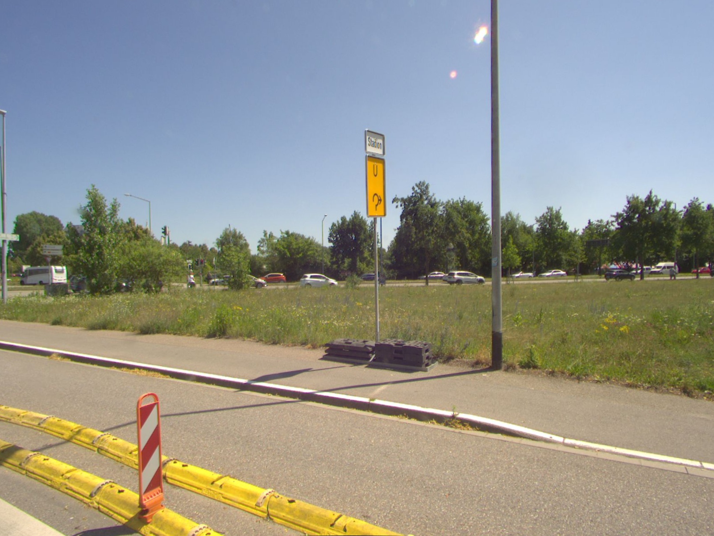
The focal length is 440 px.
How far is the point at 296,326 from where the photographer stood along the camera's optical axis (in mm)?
9126

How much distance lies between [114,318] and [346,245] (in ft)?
190

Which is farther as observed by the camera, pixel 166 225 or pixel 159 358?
pixel 166 225

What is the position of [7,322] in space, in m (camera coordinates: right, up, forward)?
(-10.97, -1.64, 13.53)

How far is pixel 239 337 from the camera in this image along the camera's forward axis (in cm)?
950

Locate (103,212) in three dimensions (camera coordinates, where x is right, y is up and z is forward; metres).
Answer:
(-14.21, 2.96, 24.40)

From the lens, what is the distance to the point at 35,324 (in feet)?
41.7

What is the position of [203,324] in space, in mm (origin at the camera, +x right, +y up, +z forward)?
(-3652, -1304, 10325)

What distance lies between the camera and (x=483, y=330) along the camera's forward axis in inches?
407

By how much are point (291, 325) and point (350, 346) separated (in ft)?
8.13

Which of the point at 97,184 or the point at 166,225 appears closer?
the point at 97,184

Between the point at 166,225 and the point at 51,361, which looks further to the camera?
the point at 166,225

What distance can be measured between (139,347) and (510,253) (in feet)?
149

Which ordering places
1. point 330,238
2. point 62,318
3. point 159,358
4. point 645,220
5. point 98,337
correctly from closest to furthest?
1. point 159,358
2. point 98,337
3. point 62,318
4. point 645,220
5. point 330,238

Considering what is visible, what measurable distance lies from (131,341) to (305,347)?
4.17 m

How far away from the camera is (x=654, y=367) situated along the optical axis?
6.09 metres

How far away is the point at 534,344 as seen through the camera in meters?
7.81

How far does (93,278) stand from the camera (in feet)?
81.4

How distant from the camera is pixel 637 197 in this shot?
5562cm

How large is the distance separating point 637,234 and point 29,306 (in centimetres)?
5881

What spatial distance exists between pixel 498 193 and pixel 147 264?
23.7m

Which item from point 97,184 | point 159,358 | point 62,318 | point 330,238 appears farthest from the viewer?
point 330,238

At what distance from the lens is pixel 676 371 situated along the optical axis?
599 cm
